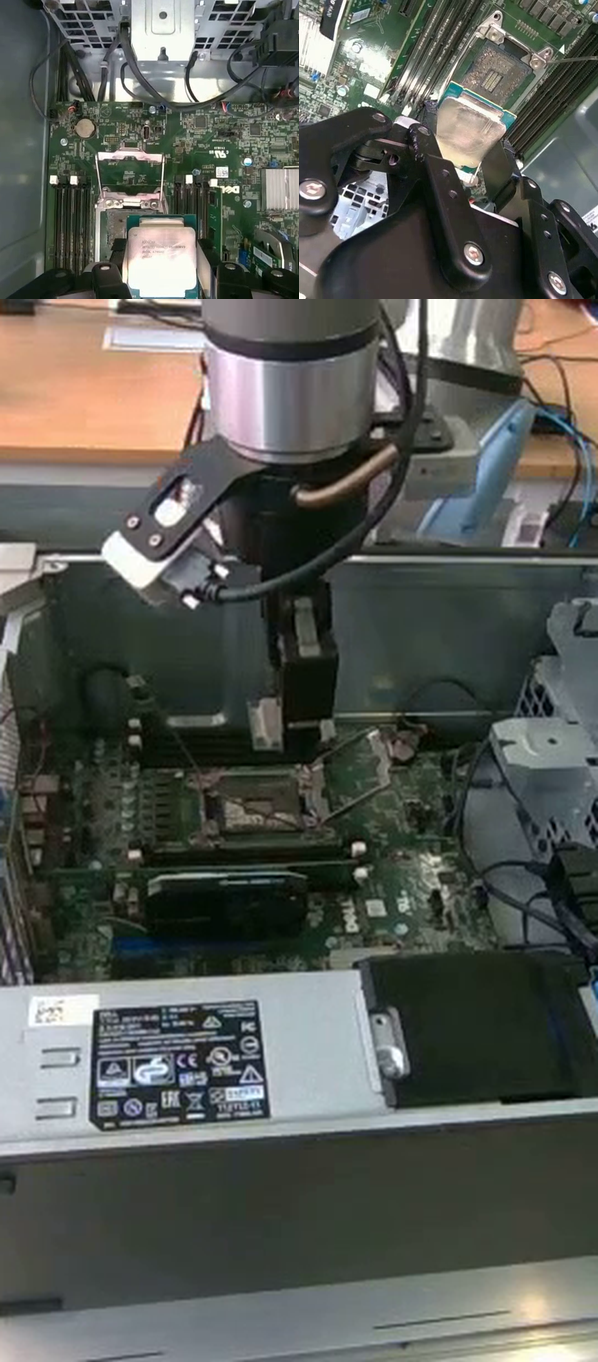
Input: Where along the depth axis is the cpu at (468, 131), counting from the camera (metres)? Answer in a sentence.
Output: Measured from the camera, the cpu at (468, 131) is 0.146 m away.
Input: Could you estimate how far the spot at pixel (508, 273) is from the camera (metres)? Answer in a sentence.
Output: In this image, the depth of the spot at pixel (508, 273) is roughly 0.071 m.
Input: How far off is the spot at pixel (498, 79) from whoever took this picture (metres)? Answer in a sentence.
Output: The distance from the camera to the spot at pixel (498, 79) is 0.229 m.
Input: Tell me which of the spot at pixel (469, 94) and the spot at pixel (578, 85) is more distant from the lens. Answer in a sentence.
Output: Comparing the spot at pixel (578, 85) and the spot at pixel (469, 94), the more distant object is the spot at pixel (578, 85).
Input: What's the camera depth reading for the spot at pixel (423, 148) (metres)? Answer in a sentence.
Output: The spot at pixel (423, 148) lies at roughly 0.100 m from the camera.
